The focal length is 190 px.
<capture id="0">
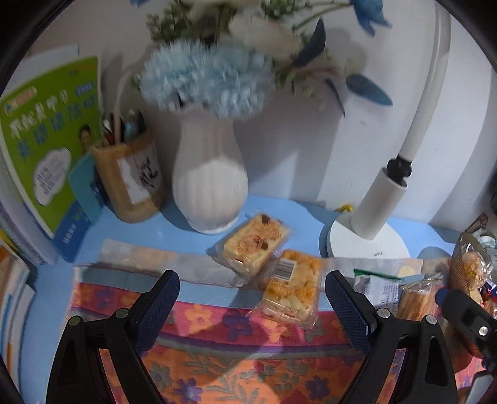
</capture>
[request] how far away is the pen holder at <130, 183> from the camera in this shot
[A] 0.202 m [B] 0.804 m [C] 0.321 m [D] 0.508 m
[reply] A
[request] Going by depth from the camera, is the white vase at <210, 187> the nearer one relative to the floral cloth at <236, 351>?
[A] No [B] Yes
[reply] A
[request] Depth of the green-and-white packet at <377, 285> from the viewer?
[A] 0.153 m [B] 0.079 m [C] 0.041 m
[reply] A
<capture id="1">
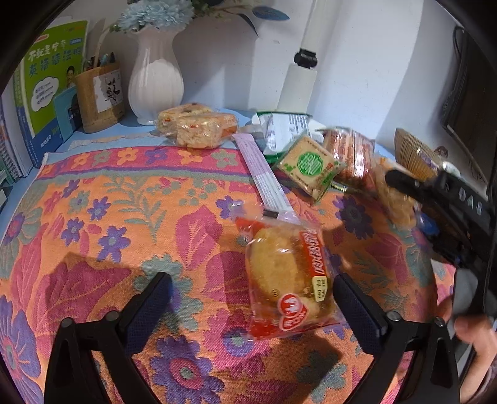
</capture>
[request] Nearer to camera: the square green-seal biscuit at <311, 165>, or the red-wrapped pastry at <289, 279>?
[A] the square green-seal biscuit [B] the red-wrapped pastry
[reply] B
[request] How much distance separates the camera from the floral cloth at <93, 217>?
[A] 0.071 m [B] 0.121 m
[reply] B
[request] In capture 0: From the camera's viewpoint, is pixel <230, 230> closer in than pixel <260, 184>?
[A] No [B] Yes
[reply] B
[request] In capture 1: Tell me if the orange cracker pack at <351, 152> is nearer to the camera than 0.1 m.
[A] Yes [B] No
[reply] B
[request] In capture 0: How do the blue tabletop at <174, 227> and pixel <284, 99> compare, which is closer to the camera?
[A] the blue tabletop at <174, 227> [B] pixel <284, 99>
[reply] B
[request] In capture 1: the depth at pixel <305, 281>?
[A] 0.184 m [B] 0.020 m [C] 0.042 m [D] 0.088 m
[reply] D
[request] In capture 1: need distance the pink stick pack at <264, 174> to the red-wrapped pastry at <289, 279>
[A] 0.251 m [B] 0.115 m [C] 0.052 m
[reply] B
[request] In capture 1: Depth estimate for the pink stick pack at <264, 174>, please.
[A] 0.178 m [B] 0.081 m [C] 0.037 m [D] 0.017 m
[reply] A
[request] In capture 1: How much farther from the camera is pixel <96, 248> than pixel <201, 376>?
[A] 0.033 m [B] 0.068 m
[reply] A
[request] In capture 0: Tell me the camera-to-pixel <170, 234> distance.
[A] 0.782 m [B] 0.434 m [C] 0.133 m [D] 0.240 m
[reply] D
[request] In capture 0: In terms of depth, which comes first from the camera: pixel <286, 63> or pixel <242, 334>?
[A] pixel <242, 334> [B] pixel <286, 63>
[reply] B
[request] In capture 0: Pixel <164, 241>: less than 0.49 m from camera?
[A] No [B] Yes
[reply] B
